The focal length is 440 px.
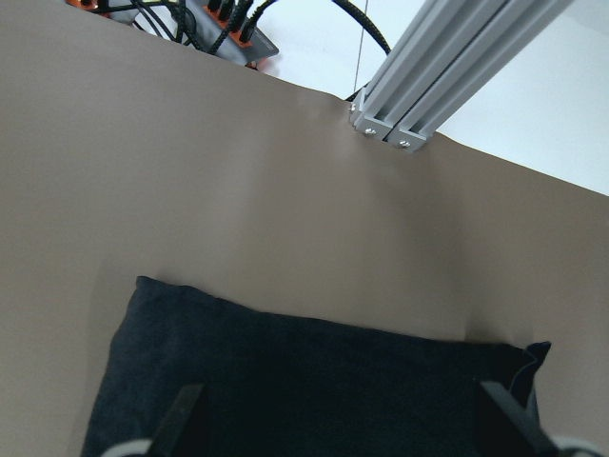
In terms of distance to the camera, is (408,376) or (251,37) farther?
(251,37)

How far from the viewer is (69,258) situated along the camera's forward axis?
280mm

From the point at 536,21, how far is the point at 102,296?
1.041ft

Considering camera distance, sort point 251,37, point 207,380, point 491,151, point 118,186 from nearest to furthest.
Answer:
1. point 207,380
2. point 118,186
3. point 251,37
4. point 491,151

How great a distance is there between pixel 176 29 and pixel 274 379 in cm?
32.8

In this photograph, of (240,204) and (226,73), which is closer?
(240,204)

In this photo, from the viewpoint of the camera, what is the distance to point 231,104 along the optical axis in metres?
0.361

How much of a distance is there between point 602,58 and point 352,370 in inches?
27.46

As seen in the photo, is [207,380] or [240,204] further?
[240,204]

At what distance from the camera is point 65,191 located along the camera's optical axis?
29.6 centimetres

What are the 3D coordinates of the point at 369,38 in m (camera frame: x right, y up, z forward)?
(0.083, 0.247, 0.568)

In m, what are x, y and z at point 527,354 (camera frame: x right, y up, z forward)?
(0.180, -0.100, 0.358)

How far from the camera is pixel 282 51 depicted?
50.6cm

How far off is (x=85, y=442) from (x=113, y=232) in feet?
0.415

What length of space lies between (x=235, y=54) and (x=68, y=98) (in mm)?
177

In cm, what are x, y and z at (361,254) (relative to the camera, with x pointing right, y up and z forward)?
(4.4, -1.9, 34.7)

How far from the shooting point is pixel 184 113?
346 millimetres

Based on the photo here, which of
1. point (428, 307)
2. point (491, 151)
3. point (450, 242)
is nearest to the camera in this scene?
point (428, 307)

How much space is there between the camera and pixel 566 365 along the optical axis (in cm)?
36.7

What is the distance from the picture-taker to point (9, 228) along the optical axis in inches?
10.83

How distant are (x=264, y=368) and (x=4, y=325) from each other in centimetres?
15.4

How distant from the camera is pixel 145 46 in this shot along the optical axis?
0.356 metres

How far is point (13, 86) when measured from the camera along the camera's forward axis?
312 millimetres
